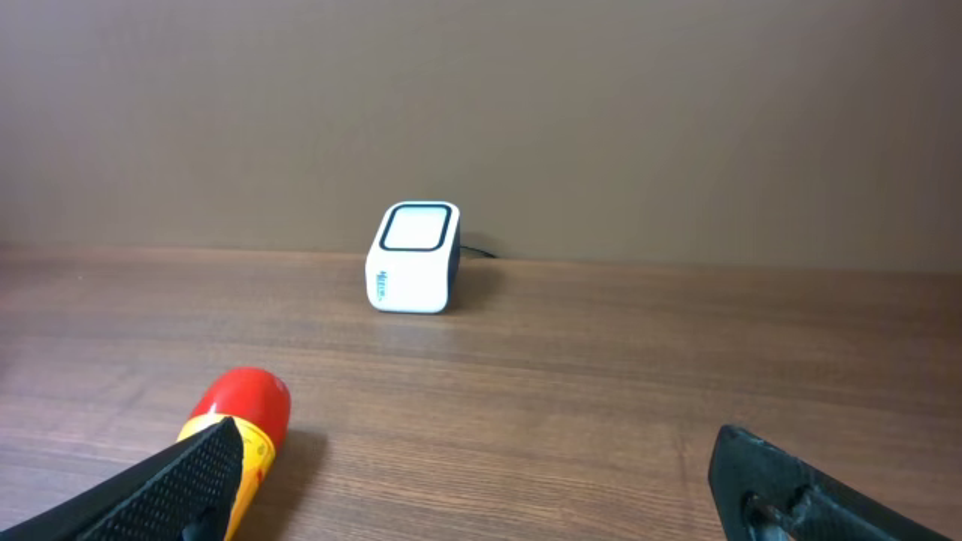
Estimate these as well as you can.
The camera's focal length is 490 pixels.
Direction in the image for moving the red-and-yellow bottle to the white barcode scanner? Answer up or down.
up
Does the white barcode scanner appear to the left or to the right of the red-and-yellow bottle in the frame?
right
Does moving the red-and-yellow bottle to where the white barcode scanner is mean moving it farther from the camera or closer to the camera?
farther
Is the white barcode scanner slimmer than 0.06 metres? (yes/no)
no
